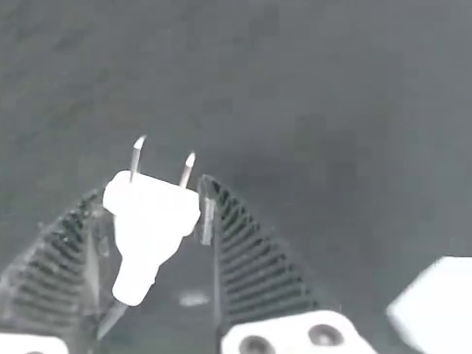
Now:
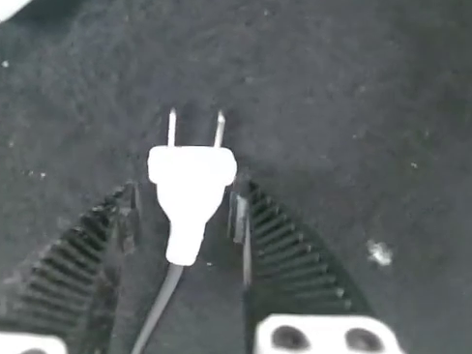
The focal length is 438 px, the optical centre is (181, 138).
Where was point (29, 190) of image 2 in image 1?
out of view
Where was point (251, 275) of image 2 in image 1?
on the gripper
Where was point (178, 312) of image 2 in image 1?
out of view
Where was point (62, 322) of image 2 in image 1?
on the gripper
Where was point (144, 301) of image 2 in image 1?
out of view
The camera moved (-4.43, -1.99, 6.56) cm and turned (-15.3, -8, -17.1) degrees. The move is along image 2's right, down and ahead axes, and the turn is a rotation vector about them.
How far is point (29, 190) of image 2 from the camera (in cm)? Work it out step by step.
Match in image 1: out of view, so can't triangulate
Depth ~ 13.0 cm
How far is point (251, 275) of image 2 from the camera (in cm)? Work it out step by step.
Match in image 1: it moves with the camera, so can't triangulate
Depth ~ 9.2 cm
